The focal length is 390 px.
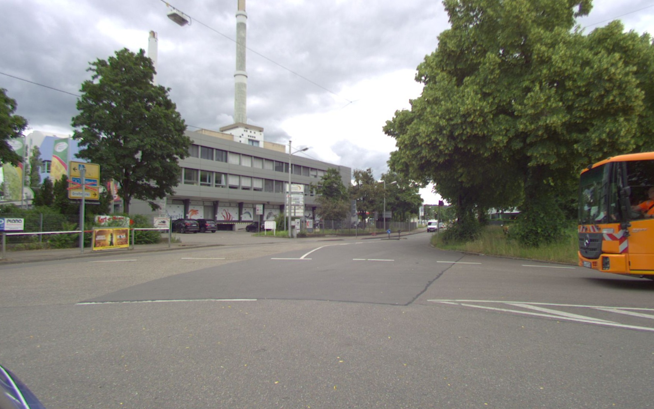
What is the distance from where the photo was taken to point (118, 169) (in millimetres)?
22496

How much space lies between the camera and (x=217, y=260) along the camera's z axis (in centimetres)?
1364

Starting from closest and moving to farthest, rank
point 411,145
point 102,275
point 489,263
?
point 102,275 < point 489,263 < point 411,145

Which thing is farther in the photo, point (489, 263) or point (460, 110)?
point (460, 110)

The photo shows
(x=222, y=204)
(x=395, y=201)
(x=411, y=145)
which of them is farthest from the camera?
(x=395, y=201)

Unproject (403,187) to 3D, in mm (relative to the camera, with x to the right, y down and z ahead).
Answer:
(15077, -3184, 76948)

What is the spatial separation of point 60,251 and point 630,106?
2374cm

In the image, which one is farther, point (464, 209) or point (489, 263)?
point (464, 209)

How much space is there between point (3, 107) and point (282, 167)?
48.6m

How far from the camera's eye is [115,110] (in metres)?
22.2

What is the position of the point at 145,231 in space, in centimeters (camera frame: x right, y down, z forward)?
(-874, 123, 1863)

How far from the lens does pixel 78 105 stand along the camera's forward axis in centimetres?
2180

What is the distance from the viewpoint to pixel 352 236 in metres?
50.9

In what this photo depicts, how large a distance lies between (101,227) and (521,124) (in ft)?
65.9

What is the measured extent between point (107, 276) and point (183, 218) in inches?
1725

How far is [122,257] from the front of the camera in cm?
1568

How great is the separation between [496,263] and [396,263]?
12.7ft

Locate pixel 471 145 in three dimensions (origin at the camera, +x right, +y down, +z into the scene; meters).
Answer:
(6.13, -2.42, 16.46)

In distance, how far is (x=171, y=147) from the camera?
77.6 feet

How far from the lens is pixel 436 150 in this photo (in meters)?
16.9

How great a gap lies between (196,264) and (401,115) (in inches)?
710

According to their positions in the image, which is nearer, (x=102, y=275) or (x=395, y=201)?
(x=102, y=275)

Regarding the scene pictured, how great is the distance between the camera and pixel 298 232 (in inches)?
1531
